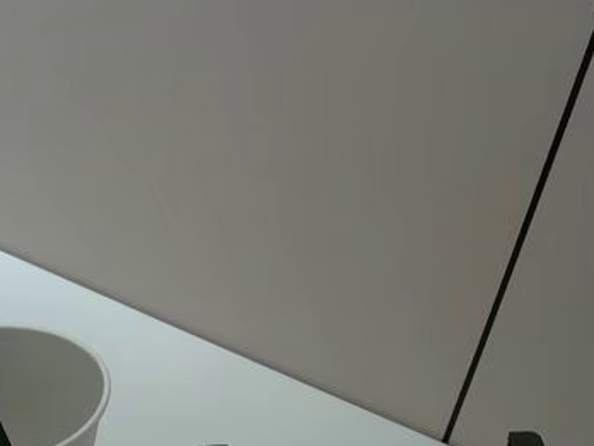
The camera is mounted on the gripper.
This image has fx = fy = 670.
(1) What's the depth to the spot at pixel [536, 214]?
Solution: 44.3cm.
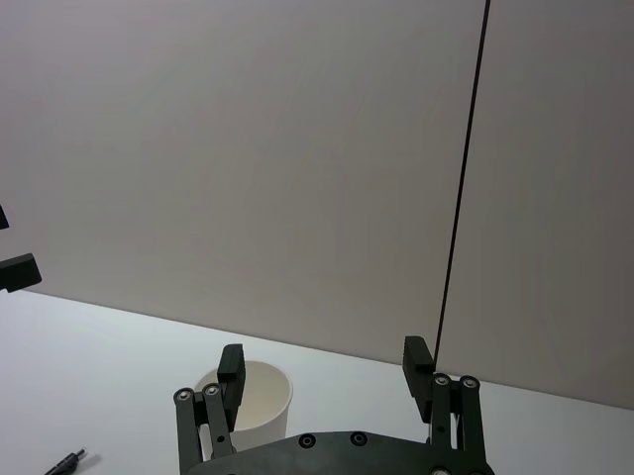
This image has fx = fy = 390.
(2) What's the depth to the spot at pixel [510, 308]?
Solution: 53.9cm.
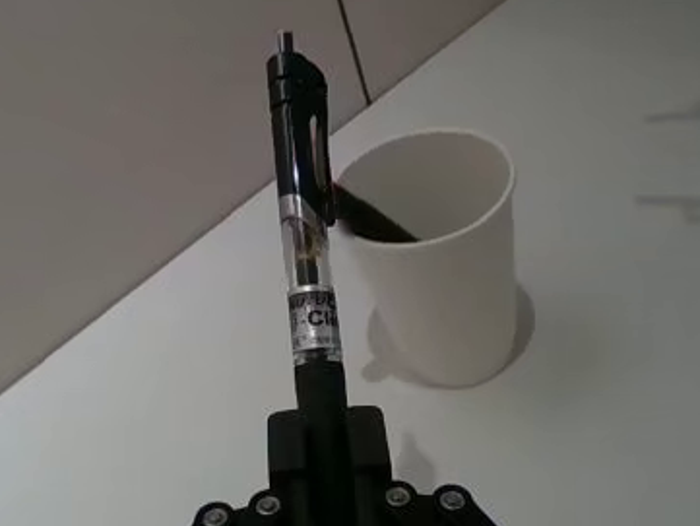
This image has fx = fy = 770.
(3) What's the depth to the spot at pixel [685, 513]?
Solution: 33.8cm.
